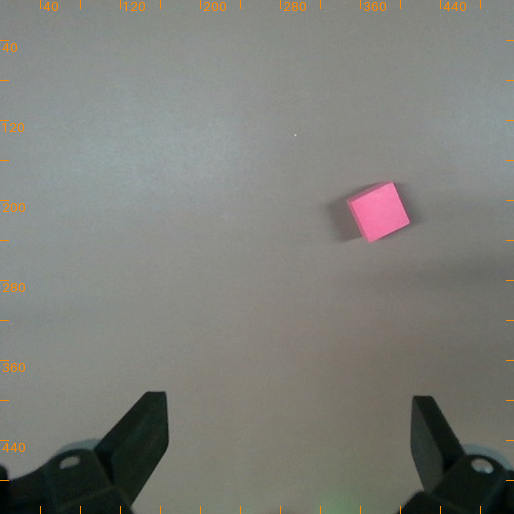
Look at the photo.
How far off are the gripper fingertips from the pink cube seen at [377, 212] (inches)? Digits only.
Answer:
15.8
